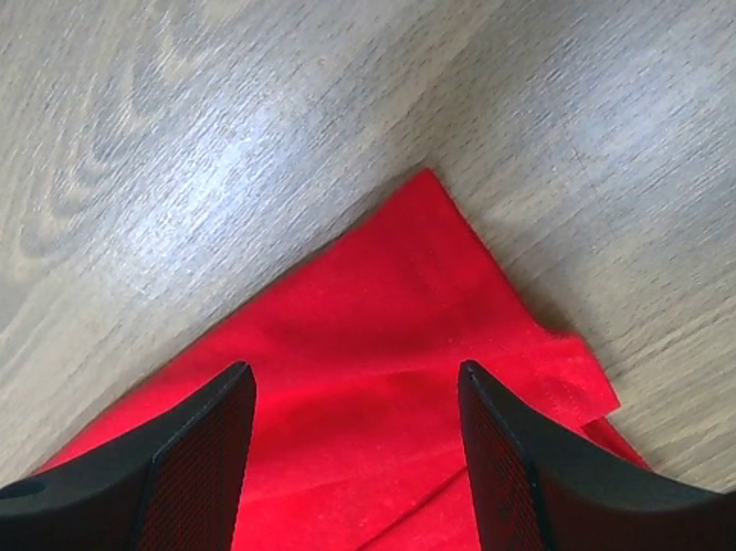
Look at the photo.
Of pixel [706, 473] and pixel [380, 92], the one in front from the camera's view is pixel [380, 92].
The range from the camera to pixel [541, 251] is 18.5 centimetres.
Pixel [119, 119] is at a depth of 18.5 centimetres.
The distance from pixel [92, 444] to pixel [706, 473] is 24.3 centimetres.
